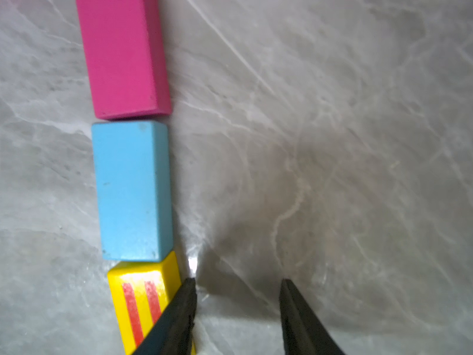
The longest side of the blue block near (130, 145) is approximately 5.8 centimetres.
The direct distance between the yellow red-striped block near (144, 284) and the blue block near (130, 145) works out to 5.9 centimetres.
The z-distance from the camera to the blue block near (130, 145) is 8.5 centimetres.
